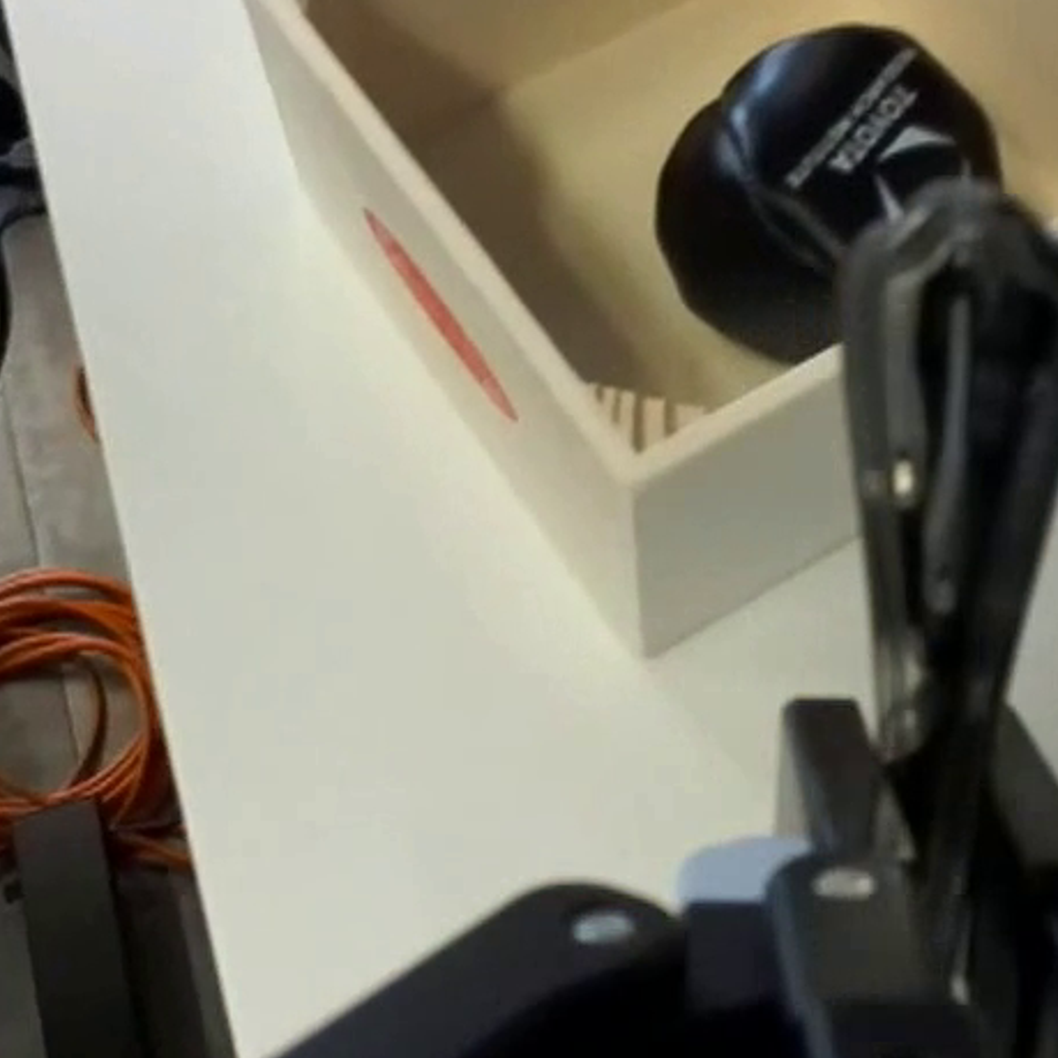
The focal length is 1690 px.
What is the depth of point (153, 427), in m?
0.33
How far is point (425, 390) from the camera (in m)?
0.33
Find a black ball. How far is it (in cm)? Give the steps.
Position in the image: (844, 118)
Edge pixels: (687, 301), (936, 61)
Size in pixels = √((936 − 687)² + (301 − 61)²) = 346 px
Actual size ≈ 5.9 cm
Distance from the camera = focal length × actual size ÷ size in pixels = 1690 × 5.9 ÷ 346 = 28.8 cm
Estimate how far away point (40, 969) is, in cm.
114.5
